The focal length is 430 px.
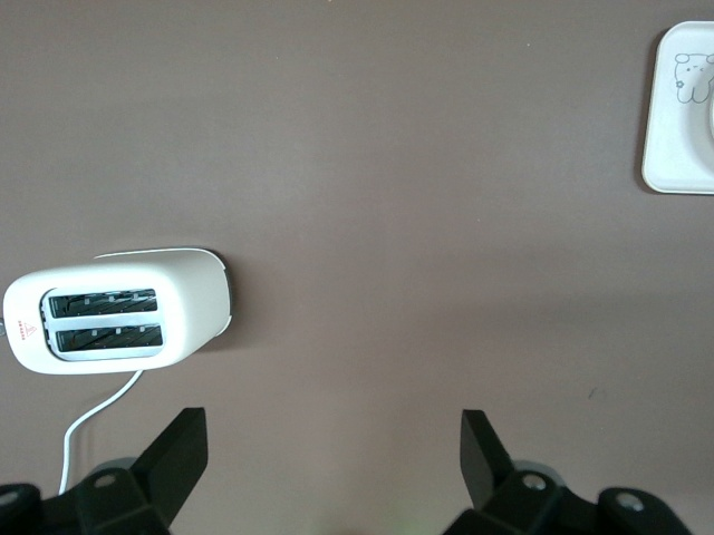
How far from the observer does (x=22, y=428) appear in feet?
2.28

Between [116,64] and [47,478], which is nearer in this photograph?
[116,64]

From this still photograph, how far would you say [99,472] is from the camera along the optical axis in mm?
107

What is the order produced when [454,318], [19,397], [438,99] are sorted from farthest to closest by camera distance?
1. [19,397]
2. [454,318]
3. [438,99]

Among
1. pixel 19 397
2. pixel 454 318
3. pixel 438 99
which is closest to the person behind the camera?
pixel 438 99

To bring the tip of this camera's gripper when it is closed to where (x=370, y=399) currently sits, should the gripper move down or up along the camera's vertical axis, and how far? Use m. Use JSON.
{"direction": "down", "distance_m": 0.134}

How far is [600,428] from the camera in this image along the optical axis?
0.66 metres

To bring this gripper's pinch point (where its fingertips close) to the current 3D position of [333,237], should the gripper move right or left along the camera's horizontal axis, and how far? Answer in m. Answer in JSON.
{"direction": "left", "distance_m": 0.030}

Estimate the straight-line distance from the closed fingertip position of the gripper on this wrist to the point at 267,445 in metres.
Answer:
0.58

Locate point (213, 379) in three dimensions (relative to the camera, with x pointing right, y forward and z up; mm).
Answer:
(-229, 671, -167)

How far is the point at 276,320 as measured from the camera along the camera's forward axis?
654mm

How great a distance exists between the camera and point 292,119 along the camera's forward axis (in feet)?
2.00

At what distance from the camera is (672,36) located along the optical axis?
57.1 cm

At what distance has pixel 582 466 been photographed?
666 mm

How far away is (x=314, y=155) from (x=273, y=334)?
0.27 m

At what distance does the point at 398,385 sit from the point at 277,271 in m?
0.25

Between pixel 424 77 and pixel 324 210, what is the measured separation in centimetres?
23.1

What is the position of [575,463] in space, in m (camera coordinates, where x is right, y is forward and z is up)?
(0.333, 0.666, -0.297)

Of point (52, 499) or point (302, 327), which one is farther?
point (302, 327)

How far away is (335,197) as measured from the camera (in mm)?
624

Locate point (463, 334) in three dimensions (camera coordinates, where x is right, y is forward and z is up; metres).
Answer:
(0.154, 0.645, -0.094)

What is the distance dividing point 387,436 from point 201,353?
1.037 ft

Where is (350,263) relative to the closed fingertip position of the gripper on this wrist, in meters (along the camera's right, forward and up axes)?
(-0.004, 0.472, 0.075)

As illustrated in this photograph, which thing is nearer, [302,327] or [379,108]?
[379,108]

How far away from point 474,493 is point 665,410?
68.3 centimetres

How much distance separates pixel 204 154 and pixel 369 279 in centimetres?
30.0

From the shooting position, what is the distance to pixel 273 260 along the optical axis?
2.102 ft
